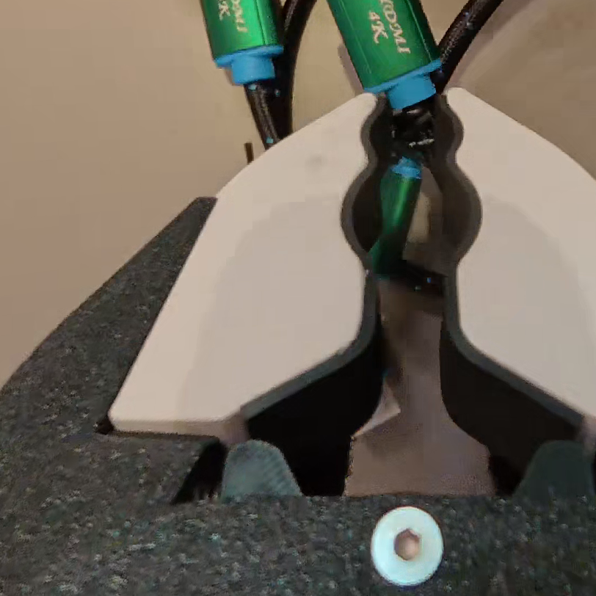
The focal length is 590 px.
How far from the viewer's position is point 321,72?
16.1 centimetres

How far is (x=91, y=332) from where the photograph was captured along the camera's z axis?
0.272 ft

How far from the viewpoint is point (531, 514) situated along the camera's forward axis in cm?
5.5

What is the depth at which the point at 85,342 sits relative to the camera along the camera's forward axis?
0.08 m

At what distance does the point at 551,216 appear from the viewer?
0.08m
